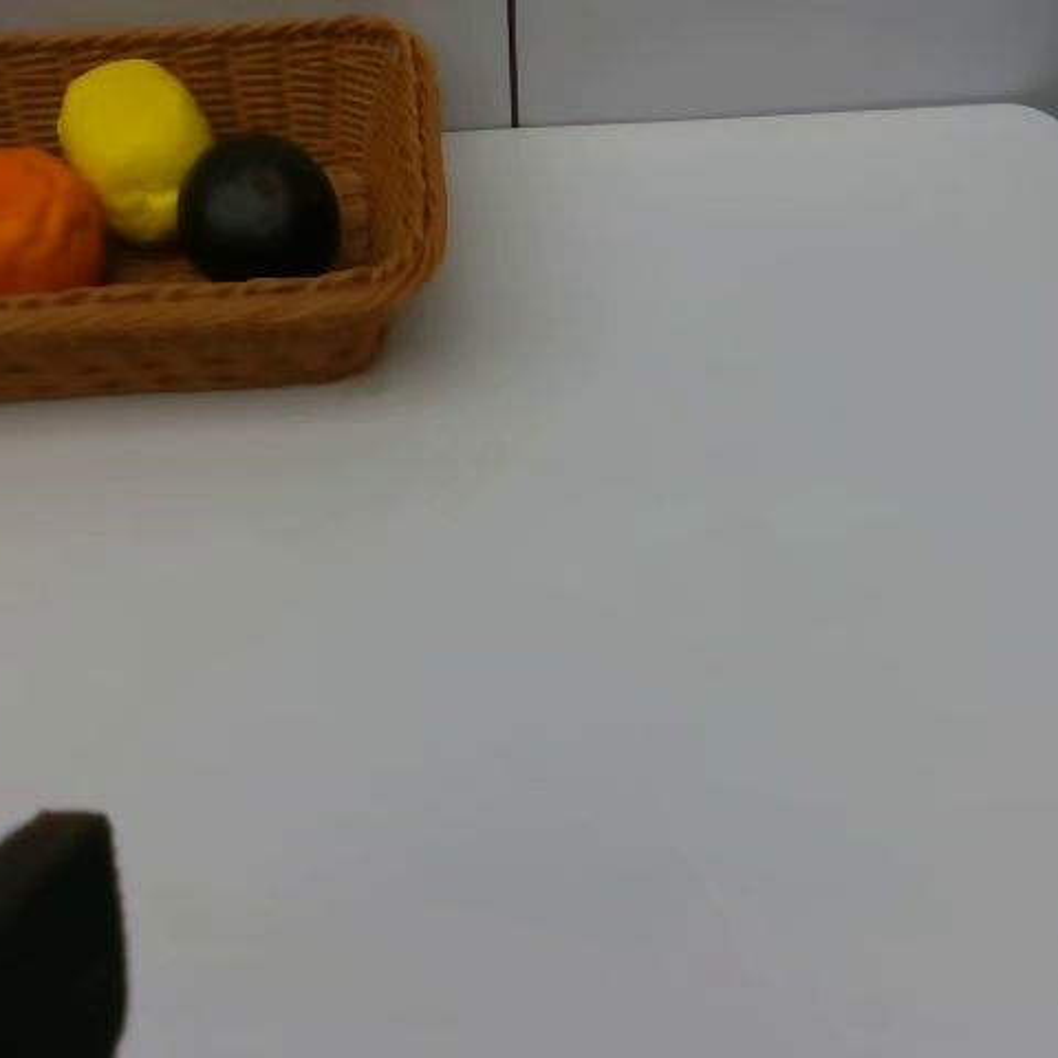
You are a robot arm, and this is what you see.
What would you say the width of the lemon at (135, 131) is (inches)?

2.1 inches

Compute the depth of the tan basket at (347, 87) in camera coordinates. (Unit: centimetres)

60.1 centimetres

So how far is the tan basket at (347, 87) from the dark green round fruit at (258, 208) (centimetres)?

11.9 centimetres

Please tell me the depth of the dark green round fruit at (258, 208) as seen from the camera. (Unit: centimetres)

51.2 centimetres

